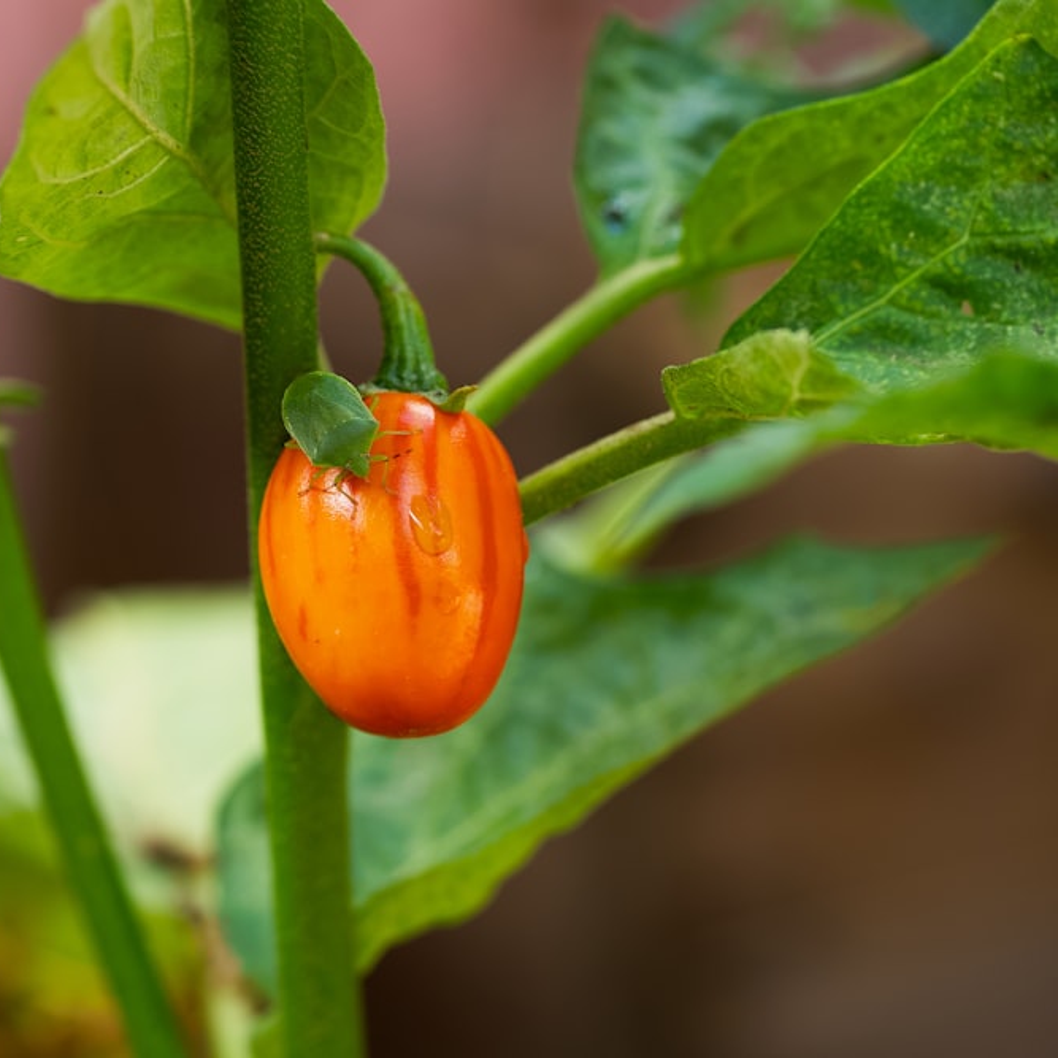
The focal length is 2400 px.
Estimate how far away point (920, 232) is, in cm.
31.0
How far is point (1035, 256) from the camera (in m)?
0.306
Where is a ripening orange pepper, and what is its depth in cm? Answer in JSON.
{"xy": [398, 570], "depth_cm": 28.8}
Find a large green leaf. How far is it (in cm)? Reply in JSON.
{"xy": [570, 725], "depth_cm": 41.0}
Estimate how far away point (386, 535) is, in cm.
28.9
